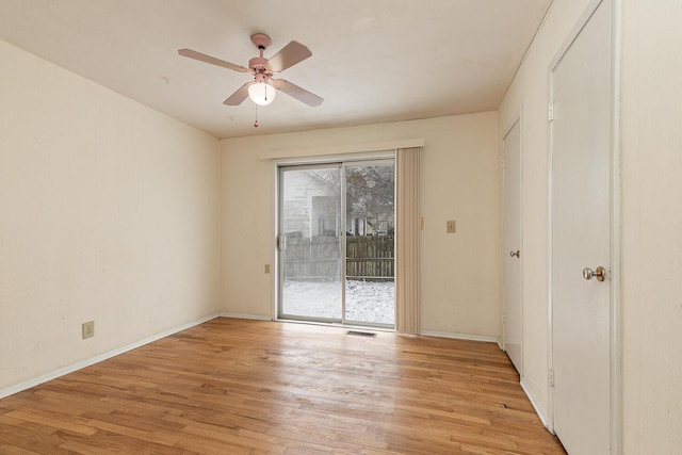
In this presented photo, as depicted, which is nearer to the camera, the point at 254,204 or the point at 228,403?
the point at 228,403

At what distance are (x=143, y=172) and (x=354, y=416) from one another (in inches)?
124

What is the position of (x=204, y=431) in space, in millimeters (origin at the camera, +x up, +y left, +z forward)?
(-1206, 811, 1882)

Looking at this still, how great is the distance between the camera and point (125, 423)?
1.96 metres

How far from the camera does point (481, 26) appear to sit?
6.81 ft

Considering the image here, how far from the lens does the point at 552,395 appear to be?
1.83 meters

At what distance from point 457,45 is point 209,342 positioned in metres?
3.59

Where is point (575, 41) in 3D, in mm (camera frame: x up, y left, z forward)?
(907, -1143, 1545)

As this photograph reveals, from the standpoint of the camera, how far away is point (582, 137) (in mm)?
1481

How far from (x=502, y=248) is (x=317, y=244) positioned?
2.23m

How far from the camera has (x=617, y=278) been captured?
1.19 m

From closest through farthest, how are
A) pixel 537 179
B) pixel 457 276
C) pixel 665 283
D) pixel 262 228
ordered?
pixel 665 283 → pixel 537 179 → pixel 457 276 → pixel 262 228

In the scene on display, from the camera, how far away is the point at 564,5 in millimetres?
1688

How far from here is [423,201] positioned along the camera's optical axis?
12.3 ft

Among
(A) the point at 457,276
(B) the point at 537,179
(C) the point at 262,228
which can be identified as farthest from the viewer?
(C) the point at 262,228

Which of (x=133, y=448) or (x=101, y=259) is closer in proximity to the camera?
(x=133, y=448)

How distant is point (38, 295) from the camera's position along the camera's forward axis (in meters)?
2.46

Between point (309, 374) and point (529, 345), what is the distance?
66.8 inches

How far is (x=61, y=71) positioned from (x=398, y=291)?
12.3 feet

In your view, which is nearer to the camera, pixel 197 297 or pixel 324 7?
pixel 324 7

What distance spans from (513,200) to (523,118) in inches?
27.9

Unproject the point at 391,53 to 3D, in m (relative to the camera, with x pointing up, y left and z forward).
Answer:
(1.31, -0.38, 2.39)

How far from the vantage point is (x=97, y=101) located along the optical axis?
2900mm
